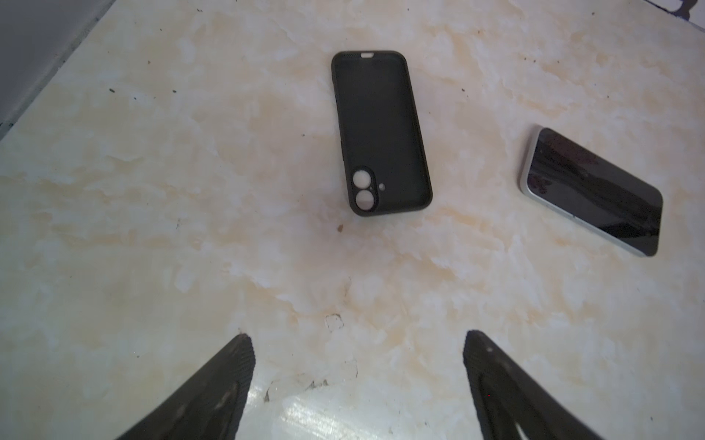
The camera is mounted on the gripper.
### I'm checking: the surface at x=431, y=325 further than 130 mm from the camera?
(A) Yes
(B) No
A

### farther from camera: the surface at x=557, y=172 or the surface at x=429, y=407?
(A) the surface at x=557, y=172
(B) the surface at x=429, y=407
A

### how far away is the surface at x=273, y=317 from the camera in this shot
(A) 355 mm
(B) 188 mm
(C) 673 mm
(D) 99 mm
B

### The surface at x=154, y=76 closer than 100 mm to the lens?
(A) Yes
(B) No
B

### Where along the depth axis is the surface at x=478, y=277, counting from the camera?
(A) 104 mm
(B) 441 mm
(C) 908 mm
(D) 215 mm
D

